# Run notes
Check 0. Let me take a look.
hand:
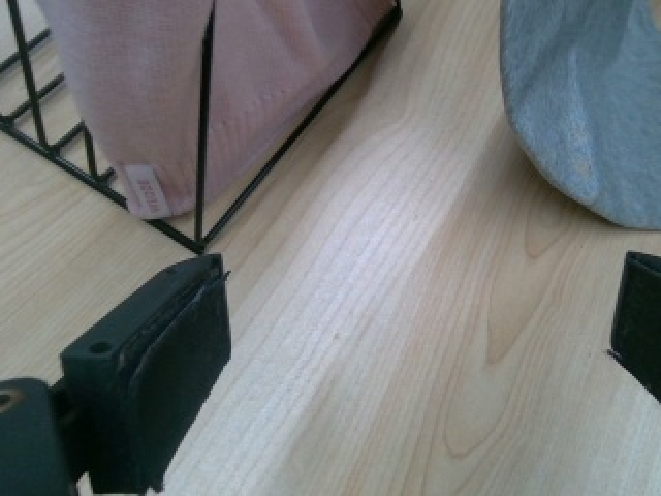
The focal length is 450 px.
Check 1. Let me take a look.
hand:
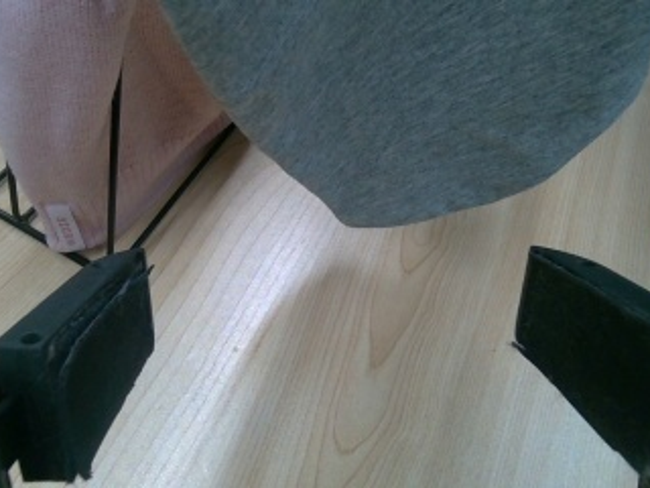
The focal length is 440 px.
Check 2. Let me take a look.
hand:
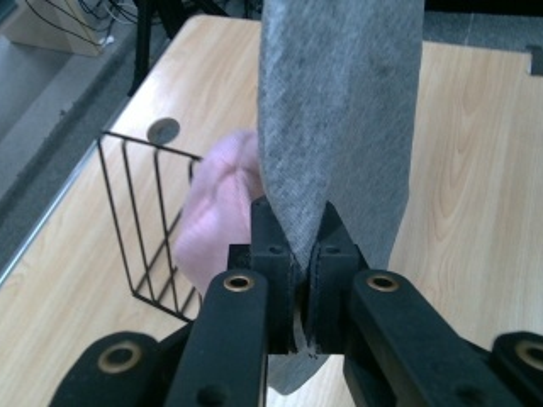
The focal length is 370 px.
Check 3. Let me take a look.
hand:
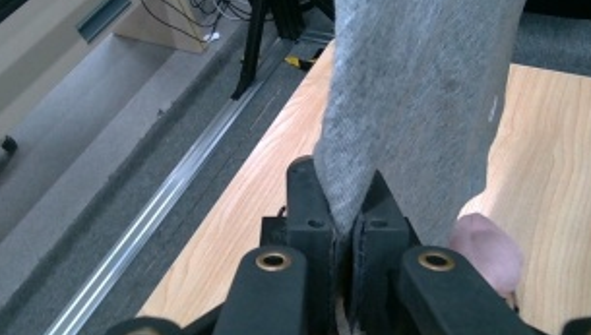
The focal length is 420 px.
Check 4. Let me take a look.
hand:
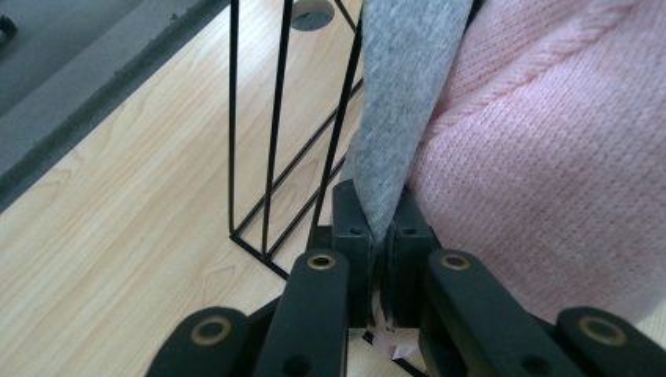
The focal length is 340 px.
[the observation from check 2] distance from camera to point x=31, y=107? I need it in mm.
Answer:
1450
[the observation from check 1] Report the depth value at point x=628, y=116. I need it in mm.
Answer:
328
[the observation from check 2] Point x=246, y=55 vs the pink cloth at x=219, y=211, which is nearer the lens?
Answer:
pink cloth at x=219, y=211
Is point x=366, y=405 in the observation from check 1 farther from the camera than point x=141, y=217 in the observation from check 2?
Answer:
nope
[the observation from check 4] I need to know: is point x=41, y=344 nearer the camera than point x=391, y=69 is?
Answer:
nope
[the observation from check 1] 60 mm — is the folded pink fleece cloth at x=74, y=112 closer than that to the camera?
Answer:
nope
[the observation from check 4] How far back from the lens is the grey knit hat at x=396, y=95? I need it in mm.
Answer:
76
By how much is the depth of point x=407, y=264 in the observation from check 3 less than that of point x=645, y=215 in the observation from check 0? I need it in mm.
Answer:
142
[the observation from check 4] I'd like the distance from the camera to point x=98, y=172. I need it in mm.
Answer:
277
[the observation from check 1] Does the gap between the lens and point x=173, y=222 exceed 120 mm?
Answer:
yep
